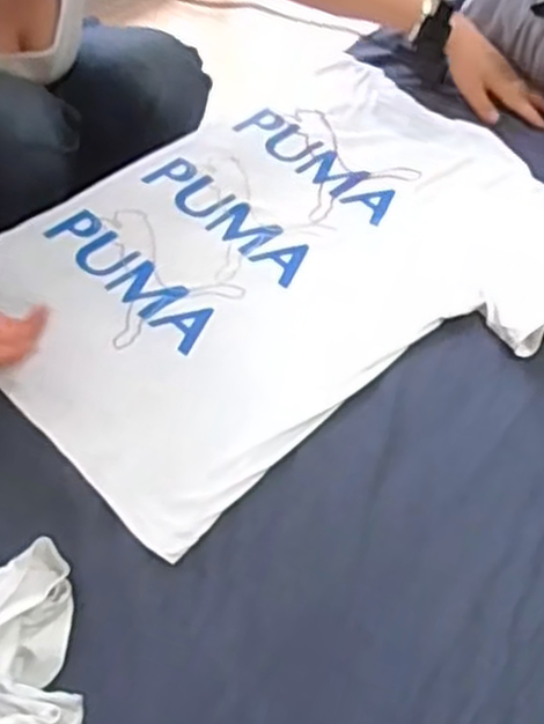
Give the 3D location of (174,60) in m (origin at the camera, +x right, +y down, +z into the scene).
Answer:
(-0.118, -0.363, 1.130)

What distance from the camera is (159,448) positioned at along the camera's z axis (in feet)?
2.58

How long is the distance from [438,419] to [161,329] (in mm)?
292

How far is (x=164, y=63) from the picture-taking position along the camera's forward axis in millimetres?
1128

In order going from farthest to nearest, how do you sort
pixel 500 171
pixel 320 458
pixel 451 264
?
pixel 500 171
pixel 451 264
pixel 320 458

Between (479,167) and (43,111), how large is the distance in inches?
19.67

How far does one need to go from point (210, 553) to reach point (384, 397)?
0.740 feet

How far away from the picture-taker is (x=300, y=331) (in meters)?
0.87

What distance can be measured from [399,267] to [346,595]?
0.38m

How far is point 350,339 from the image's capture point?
0.86 metres

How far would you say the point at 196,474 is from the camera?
2.519ft

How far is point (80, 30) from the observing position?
3.702ft

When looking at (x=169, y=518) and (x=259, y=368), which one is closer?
(x=169, y=518)

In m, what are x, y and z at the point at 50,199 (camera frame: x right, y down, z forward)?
(-0.253, -0.180, 1.033)

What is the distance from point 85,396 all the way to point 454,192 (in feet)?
1.54

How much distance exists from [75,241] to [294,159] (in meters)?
0.27

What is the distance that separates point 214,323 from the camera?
0.88 m

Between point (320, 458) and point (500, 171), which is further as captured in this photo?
point (500, 171)

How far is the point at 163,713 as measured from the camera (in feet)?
2.08

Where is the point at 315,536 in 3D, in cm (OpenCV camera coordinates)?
(3.8, 15.1, 72.0)

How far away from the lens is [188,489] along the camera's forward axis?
2.492 feet

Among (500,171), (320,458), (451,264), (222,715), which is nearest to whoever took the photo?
(222,715)

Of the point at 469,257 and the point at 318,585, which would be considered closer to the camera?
the point at 318,585
